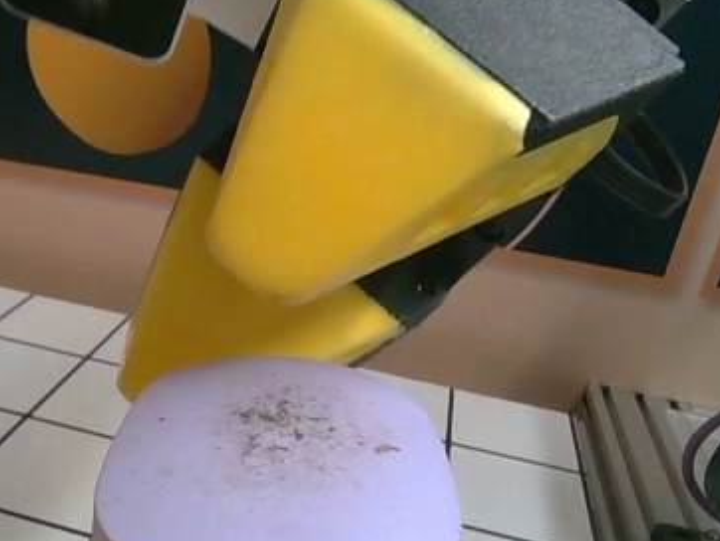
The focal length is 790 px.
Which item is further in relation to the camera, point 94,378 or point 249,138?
point 94,378

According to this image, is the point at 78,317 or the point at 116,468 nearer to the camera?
the point at 116,468

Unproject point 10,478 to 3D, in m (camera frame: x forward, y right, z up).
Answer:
(0.468, -0.222, -0.132)

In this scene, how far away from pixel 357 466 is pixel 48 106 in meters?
0.73

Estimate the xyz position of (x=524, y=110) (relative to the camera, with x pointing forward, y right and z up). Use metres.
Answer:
(0.100, 0.019, 0.019)

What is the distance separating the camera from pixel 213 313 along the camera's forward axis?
148 mm

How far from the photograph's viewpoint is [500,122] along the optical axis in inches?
3.86

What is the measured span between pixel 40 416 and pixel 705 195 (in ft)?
1.82

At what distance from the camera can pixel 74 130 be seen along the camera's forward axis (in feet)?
2.40

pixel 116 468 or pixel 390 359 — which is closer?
pixel 116 468

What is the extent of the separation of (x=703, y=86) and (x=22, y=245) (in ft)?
2.06

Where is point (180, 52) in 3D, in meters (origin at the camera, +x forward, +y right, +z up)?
(0.701, -0.160, 0.193)

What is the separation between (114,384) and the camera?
596mm

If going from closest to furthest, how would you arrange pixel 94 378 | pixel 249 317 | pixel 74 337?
pixel 249 317, pixel 94 378, pixel 74 337

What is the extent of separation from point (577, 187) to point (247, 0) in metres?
0.55

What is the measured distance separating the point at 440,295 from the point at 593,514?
435mm

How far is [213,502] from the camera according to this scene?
0.240 feet

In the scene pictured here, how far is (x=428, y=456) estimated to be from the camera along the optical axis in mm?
85

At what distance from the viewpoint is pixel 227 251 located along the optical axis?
10.1 cm

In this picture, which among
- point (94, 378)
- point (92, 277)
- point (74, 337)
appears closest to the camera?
point (94, 378)

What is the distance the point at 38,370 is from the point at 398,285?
0.50 m

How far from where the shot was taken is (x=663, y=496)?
1.941 ft

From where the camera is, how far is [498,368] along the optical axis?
0.76 m
